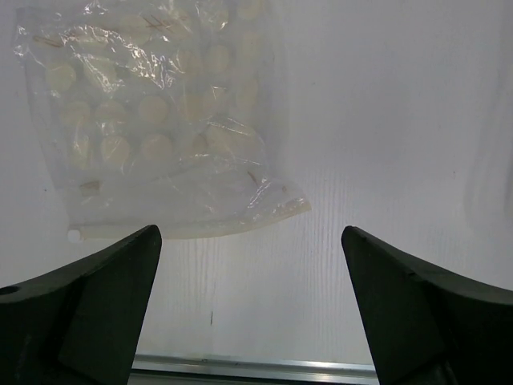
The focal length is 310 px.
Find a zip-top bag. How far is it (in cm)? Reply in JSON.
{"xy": [153, 120], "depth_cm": 32.7}
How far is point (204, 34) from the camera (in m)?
0.320
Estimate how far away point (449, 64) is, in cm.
31.4
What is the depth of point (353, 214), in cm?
32.7
